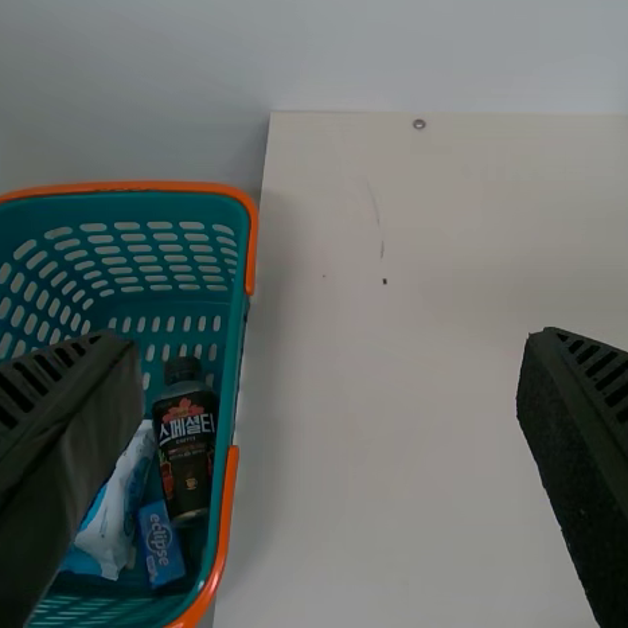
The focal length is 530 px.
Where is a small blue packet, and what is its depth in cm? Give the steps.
Position in the image: (159, 541)
Opposite edges: (149, 504), (169, 581)
Size in the image = sqrt((169 - 149)^2 + (581 - 504)^2) = 80 px
Physical size: about 7.3 cm
Depth = focal length * physical size / size in the image = 530 * 7.3 / 80 = 48.4 cm
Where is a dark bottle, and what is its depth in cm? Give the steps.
Position in the image: (186, 406)
Opposite edges: (175, 525), (189, 356)
Size in the image = sqrt((189 - 175)^2 + (525 - 356)^2) = 170 px
Physical size: about 17.2 cm
Depth = focal length * physical size / size in the image = 530 * 17.2 / 170 = 53.6 cm
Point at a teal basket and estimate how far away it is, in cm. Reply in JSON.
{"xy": [147, 261], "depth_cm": 58.6}
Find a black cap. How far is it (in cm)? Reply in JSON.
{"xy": [180, 369], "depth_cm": 55.6}
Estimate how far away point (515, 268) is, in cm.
51.1
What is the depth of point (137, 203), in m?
0.509
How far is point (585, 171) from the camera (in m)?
0.566
